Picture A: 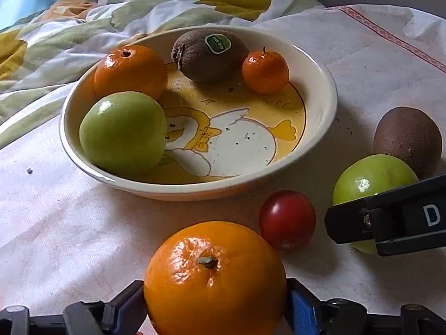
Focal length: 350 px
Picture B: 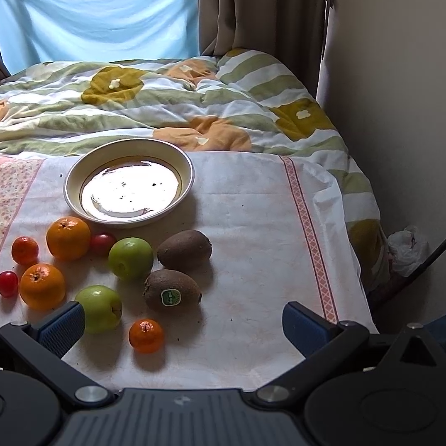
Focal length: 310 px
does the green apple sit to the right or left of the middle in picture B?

Left

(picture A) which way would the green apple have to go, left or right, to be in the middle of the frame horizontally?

Right

